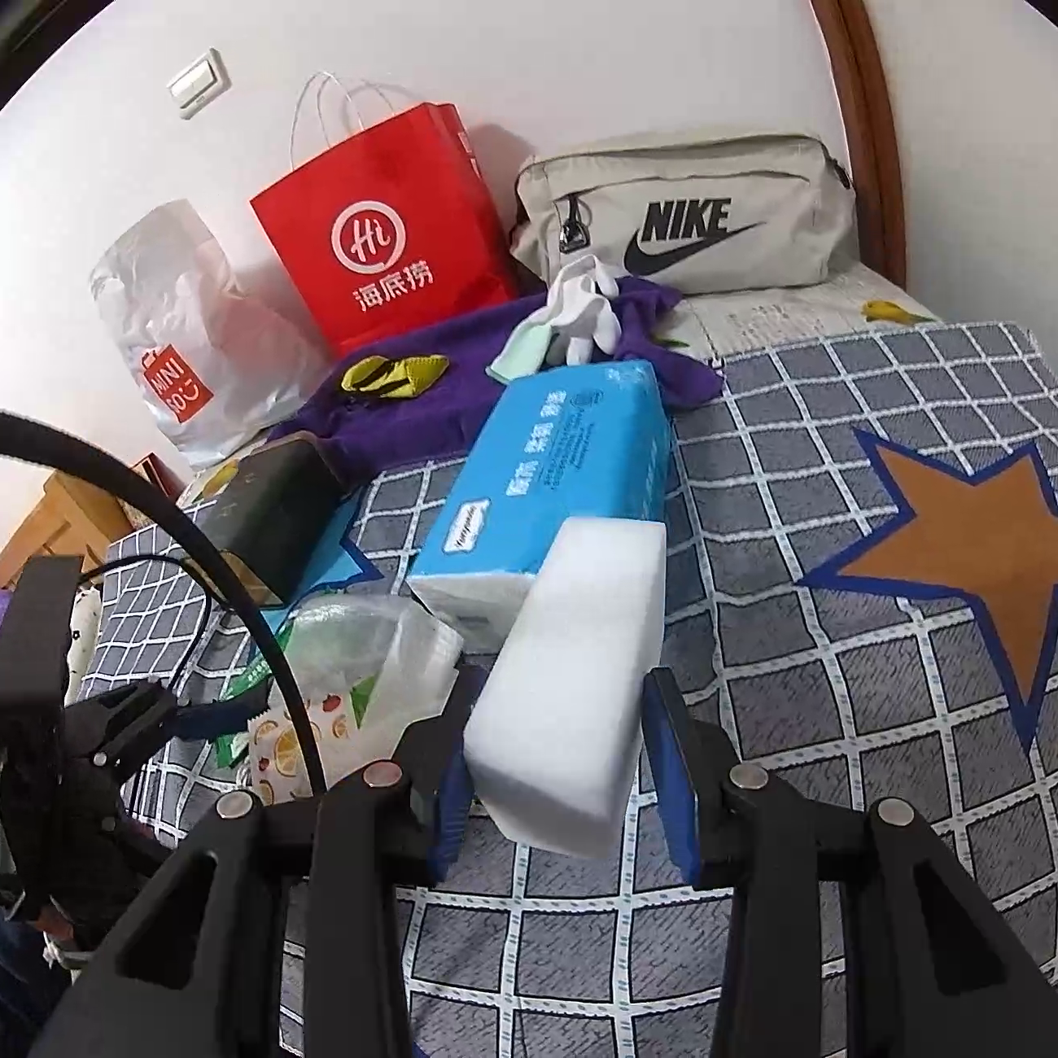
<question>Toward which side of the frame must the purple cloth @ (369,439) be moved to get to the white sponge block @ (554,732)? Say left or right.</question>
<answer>right</answer>
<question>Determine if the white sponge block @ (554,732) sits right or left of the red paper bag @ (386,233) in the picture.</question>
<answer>right</answer>
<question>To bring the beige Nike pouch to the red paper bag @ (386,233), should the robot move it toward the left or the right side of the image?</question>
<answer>left</answer>
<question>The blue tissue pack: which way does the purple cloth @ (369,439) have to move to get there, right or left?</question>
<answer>right</answer>
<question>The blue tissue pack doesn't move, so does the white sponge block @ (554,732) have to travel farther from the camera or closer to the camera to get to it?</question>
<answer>farther</answer>
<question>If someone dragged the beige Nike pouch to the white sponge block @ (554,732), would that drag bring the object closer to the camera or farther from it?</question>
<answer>closer</answer>
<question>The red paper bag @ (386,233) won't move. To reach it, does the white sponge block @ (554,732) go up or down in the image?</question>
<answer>up</answer>
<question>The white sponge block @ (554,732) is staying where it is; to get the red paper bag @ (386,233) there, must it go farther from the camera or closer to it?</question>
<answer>closer</answer>
